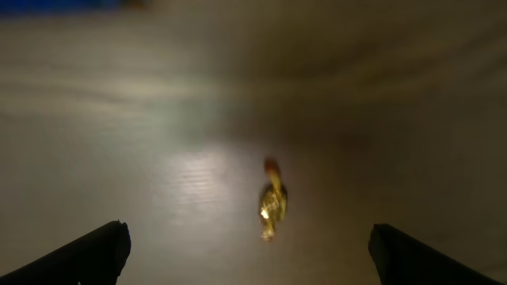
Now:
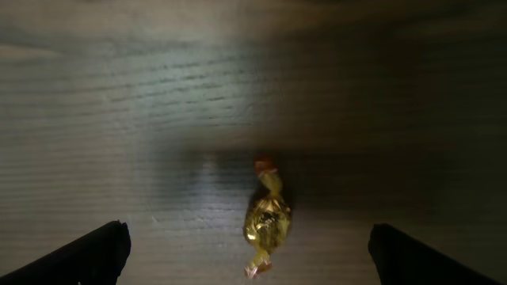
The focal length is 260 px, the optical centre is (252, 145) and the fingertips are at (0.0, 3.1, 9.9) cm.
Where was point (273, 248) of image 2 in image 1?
[277, 221]
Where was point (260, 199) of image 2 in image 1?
[267, 190]
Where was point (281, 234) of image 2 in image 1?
[282, 212]
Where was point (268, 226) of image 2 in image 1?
[274, 206]
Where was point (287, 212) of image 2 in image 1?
[284, 197]
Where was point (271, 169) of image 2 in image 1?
[272, 169]
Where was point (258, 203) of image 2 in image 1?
[266, 192]
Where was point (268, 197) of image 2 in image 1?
[272, 188]
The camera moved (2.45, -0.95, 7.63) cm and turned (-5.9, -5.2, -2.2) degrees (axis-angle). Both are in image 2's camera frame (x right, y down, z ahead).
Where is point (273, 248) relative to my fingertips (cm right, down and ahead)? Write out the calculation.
In image 1: (277, 221)
Lens distortion: small
Corrected for the turn = (277, 221) rotated by (5.9, 5.2, 2.2) degrees = (298, 195)
Shift in y = 195 - 248 = -53 px
Pixels from centre = 195 - 145 = 50 px
Depth = (focal length * move down - pixels from centre * move ahead) / shift = (260 * (-0.95) - 50 * 7.63) / (-53) = (-247 - 381.5) / (-53) = -628.5 / (-53) = 11.9 cm
Right of the camera = (x - centre x) * depth / focal length = (273 - 252) * 11.9 / 260 = 1.0 cm
Down from the camera = (y - centre y) * depth / focal length = (248 - 145) * 11.9 / 260 = 4.7 cm
From the fingertips = (right, down, depth) - fingertips = (1.0, 4.7, 11.9) - (0.0, 3.1, 9.9) = (1.0, 1.6, 2.0) cm
Between the fingers? no
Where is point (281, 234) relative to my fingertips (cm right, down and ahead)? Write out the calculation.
In image 1: (282, 212)
Lens distortion: small
Corrected for the turn = (282, 212) rotated by (5.9, 5.2, 2.2) degrees = (303, 186)
Shift in y = 186 - 234 = -48 px
Pixels from centre = 186 - 145 = 41 px
Depth = (focal length * move down - pixels from centre * move ahead) / shift = (260 * (-0.95) - 41 * 7.63) / (-48) = (-247 - 312.83) / (-48) = -559.83 / (-48) = 11.7 cm
Right of the camera = (x - centre x) * depth / focal length = (281 - 252) * 11.7 / 260 = 1.3 cm
Down from the camera = (y - centre y) * depth / focal length = (234 - 145) * 11.7 / 260 = 4.0 cm
From the fingertips = (right, down, depth) - fingertips = (1.3, 4.0, 11.7) - (0.0, 3.1, 9.9) = (1.3, 0.9, 1.8) cm
Between the fingers? maybe
